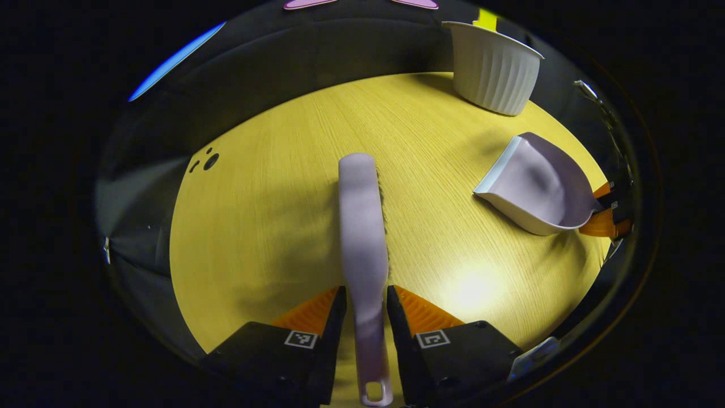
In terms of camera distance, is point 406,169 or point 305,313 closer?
point 305,313

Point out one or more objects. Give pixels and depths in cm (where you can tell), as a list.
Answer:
- table [272,215]: 19.9 cm
- broom [363,227]

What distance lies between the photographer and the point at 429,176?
19.3cm

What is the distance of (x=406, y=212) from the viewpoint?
0.180 meters

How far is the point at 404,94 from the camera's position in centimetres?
27.4

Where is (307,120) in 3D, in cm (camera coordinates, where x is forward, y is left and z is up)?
(27.0, 9.5, 17.0)

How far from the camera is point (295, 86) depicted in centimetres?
29.0

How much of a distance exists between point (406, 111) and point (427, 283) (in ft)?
0.901

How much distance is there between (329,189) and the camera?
20.3cm

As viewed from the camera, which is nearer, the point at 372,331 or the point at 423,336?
the point at 423,336

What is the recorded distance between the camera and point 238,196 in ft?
0.724

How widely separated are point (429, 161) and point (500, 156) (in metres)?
0.118

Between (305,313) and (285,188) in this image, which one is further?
(285,188)

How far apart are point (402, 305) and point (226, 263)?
0.219 meters

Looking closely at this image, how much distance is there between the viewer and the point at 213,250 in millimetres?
189

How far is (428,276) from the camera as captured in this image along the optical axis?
0.489 feet

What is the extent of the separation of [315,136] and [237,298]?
0.911ft

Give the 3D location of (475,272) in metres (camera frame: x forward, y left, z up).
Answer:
(0.141, -0.111, -0.073)
